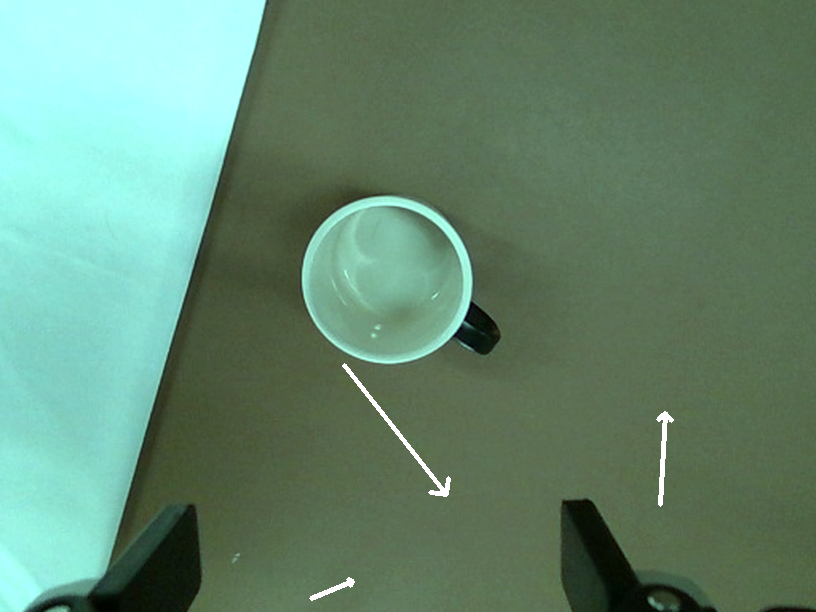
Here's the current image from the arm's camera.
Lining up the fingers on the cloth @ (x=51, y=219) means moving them 24.3 centimeters to the left and 7.4 centimeters up.
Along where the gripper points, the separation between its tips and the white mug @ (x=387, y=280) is 26.7 centimeters.
